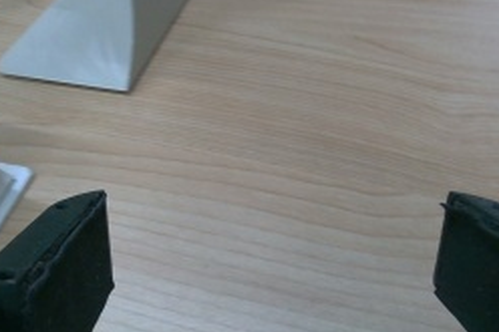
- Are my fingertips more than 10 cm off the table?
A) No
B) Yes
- A)
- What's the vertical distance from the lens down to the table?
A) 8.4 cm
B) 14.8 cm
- B)
